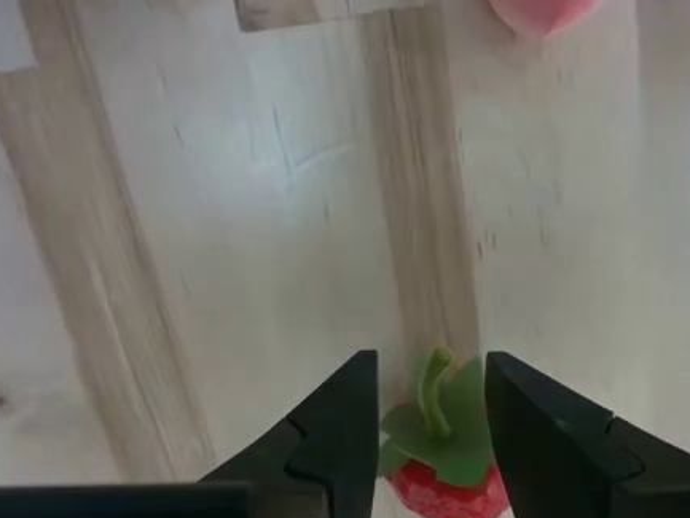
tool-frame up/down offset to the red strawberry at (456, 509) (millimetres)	down: 32
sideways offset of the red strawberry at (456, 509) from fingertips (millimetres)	right: 3
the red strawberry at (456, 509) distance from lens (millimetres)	116
